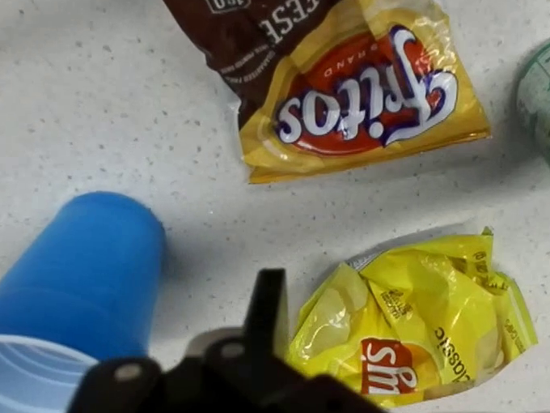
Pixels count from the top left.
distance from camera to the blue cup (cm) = 25.7
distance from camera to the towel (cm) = Can't see any towel.
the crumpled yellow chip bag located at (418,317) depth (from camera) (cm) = 32.5
